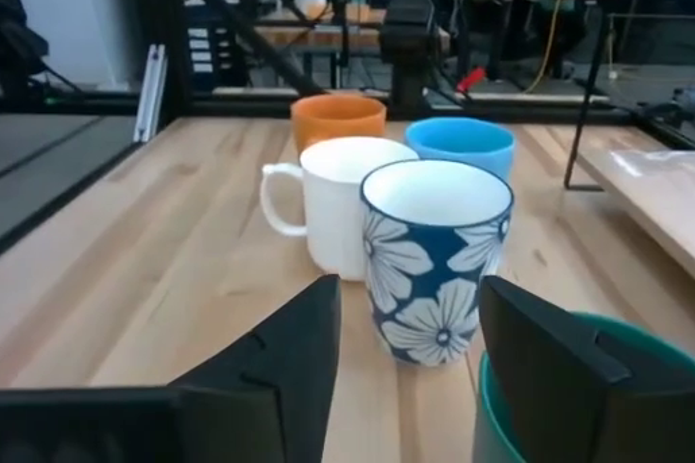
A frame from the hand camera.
(1) How far do I shift left or right to line up with the blue cup at pixel column 473, row 141? Reply in plain English.
Solution: About 0.071 m to the right.
(2) How far do I shift left or right to line up with the flowered mug at pixel column 437, row 204? Reply in plain English.
Solution: About 0.024 m to the right.
(3) How much more forward travel do the fingers need to be level with the blue cup at pixel column 473, row 141? Reply in plain English.
Solution: Estimated 0.294 m.
(4) If we only count the gripper's forward direction, how far is the flowered mug at pixel column 437, row 204 from the fingertips? Reply in plain English.
Solution: The flowered mug at pixel column 437, row 204 is 0.161 m ahead.
